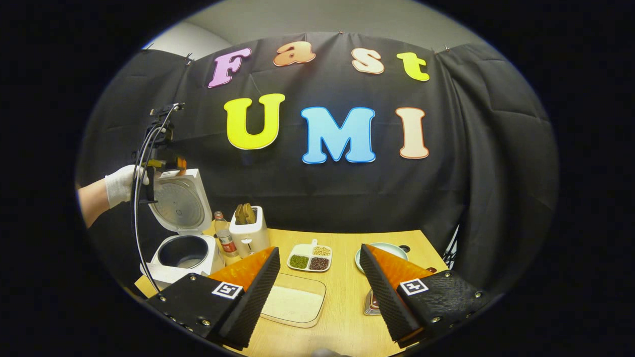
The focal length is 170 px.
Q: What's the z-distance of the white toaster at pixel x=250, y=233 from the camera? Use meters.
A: 0.467 meters
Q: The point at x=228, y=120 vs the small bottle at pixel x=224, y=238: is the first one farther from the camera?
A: yes
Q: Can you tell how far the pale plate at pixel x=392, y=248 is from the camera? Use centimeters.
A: 52.9 centimeters
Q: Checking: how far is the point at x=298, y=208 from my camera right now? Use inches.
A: 31.3 inches
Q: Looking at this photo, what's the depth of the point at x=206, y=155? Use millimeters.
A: 742 millimeters
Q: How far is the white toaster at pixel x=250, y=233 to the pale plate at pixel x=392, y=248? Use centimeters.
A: 52.3 centimeters
